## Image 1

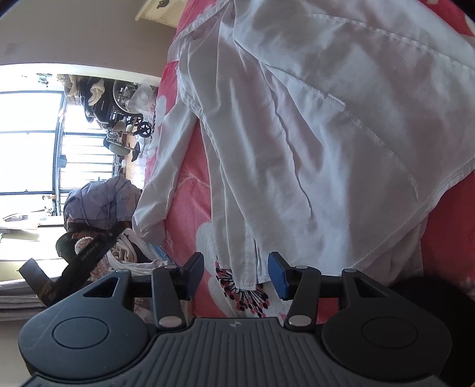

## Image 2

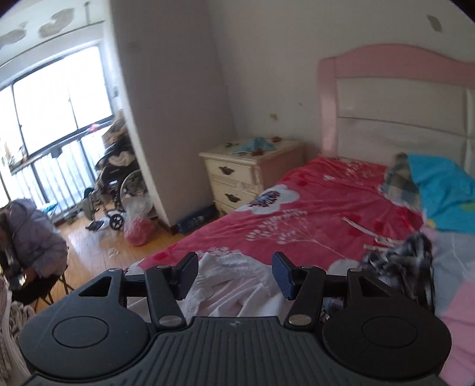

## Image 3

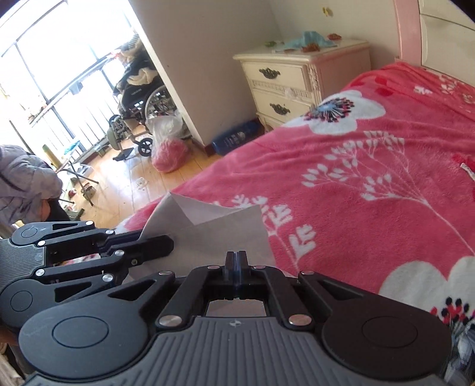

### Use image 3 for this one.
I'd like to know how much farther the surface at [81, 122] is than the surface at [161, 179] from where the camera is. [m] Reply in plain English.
Roughly 0.716 meters.

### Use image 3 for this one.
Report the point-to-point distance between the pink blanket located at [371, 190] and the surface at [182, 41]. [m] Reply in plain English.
Best guess: 1.159 meters.

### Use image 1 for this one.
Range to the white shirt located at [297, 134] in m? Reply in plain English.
I'd estimate 0.240 meters.

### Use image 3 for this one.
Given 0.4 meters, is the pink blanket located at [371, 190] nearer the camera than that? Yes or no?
yes

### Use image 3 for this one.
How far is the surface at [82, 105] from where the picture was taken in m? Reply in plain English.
That's 2.041 meters.

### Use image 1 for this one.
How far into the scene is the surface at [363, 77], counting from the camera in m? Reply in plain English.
Estimated at 0.166 meters.

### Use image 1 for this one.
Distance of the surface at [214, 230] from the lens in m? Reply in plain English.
That's 0.366 meters.

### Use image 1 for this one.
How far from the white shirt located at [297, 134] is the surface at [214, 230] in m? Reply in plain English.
It's about 0.205 meters.

